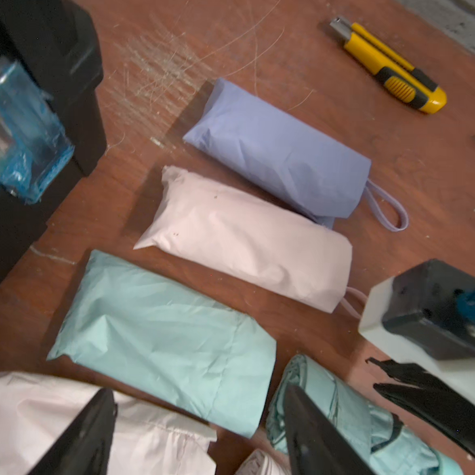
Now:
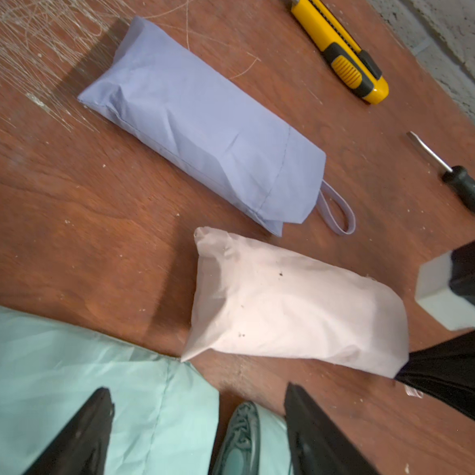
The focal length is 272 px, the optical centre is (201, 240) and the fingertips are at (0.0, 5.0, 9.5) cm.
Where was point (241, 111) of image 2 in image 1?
[294, 135]
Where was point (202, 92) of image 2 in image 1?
[265, 124]
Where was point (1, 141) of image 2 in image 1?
[136, 168]
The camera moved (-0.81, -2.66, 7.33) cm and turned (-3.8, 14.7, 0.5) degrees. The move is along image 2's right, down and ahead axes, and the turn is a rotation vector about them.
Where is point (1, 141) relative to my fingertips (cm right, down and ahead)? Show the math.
In image 1: (136, 168)
Lens distortion: small
With the camera's turn undone = (136, 168) rotated by (3.8, -14.7, -0.5) degrees = (52, 140)
Disparity in x = 52 − 1 = 51 px
Pixels from centre = 52 − 201 = -149 px
Depth = (focal length × move right − pixels from centre × move ahead) / disparity = (272 × (-0.81) − (-149) × 7.33) / 51 = (-220.32 − (-1092.17)) / 51 = 871.85 / 51 = 17.1 cm
Right of the camera ≈ -12.6 cm
Down from the camera ≈ -5.9 cm
From the fingertips = (right, down, depth) − fingertips = (-12.6, -5.9, 17.1) − (0.0, 5.0, 9.5) = (-12.6, -10.9, 7.6) cm
Between the fingers? no
